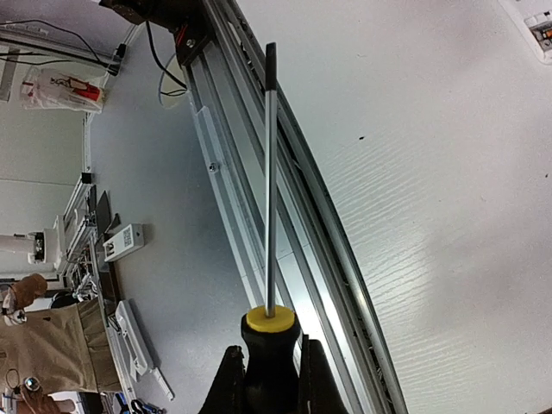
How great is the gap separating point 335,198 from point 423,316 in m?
0.119

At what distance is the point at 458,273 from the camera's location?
17.6 cm

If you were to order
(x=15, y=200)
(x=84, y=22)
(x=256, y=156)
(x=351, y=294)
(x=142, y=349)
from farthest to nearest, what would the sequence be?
(x=15, y=200)
(x=84, y=22)
(x=142, y=349)
(x=256, y=156)
(x=351, y=294)

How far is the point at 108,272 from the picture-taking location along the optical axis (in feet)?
1.705

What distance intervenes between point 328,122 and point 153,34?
0.445 m

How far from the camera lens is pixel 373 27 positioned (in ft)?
0.728

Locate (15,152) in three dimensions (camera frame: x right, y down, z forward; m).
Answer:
(-1.251, -0.273, 1.072)

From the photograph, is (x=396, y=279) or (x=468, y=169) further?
(x=396, y=279)

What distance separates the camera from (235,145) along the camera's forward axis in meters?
0.307

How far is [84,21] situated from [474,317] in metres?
0.786

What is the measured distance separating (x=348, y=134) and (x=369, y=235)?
0.085 meters

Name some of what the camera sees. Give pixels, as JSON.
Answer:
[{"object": "remote control", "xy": [539, 21]}, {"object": "screwdriver", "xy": [270, 172]}]

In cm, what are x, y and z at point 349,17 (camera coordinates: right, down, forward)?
(7.6, -18.2, 23.7)

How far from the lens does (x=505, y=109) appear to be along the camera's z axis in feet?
0.508

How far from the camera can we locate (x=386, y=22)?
0.213 meters

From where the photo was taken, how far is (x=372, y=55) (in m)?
0.224

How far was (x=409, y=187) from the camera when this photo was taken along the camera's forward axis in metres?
0.204

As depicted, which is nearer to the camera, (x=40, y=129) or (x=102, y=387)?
(x=102, y=387)
